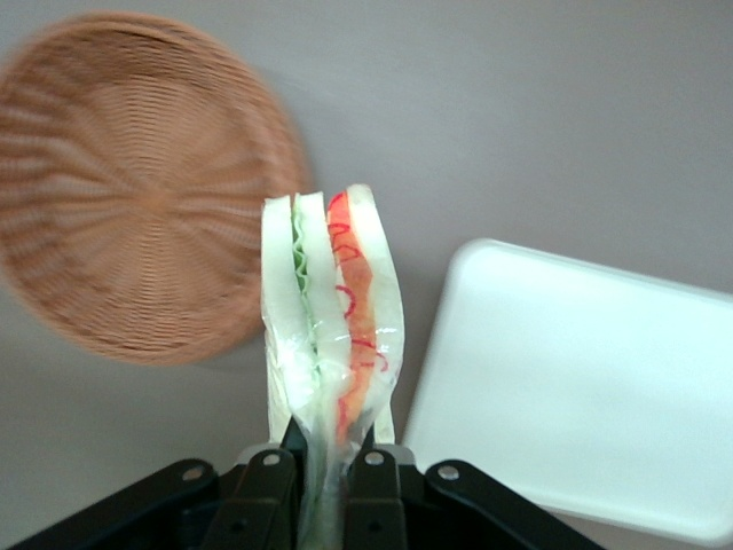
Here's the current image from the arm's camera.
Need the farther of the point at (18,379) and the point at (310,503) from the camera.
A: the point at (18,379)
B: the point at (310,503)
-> A
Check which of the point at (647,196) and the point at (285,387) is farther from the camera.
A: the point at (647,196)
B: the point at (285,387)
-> A
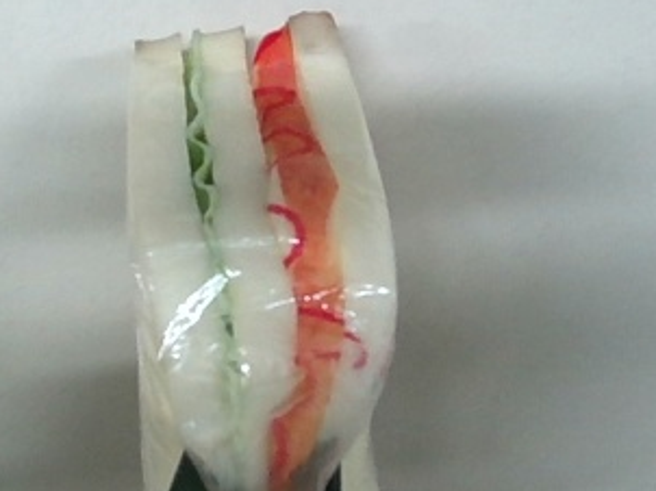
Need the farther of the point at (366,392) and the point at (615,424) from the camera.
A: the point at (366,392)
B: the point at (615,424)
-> B
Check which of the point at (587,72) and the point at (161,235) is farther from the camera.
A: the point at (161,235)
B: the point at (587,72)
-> B
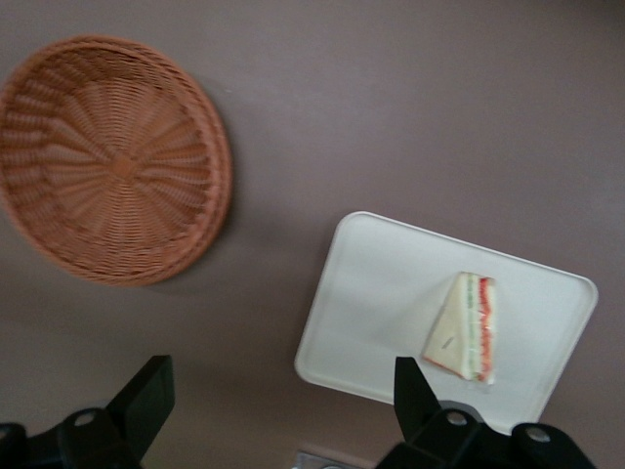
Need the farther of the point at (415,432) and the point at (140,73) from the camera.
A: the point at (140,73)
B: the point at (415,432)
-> A
